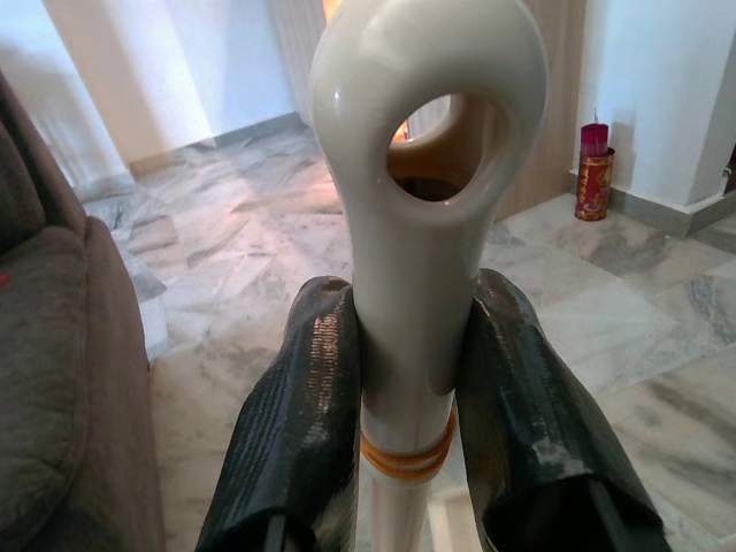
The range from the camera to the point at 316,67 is 6.2 cm.
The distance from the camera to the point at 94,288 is 86.5 cm.
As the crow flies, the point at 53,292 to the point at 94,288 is 8.0 cm.
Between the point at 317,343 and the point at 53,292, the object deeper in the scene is the point at 53,292.
